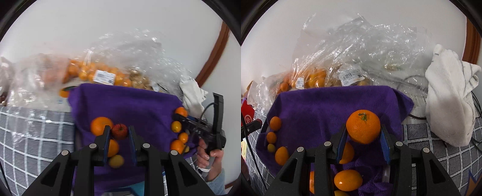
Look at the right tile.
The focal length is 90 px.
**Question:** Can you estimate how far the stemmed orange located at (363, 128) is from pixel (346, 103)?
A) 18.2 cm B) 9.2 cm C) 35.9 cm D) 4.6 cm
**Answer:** B

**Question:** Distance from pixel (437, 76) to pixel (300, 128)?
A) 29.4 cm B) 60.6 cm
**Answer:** A

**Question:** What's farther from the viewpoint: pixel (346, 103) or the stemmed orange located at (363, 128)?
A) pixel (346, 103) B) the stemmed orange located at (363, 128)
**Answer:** A

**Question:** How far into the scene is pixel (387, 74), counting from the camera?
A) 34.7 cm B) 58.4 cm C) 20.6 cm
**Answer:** C

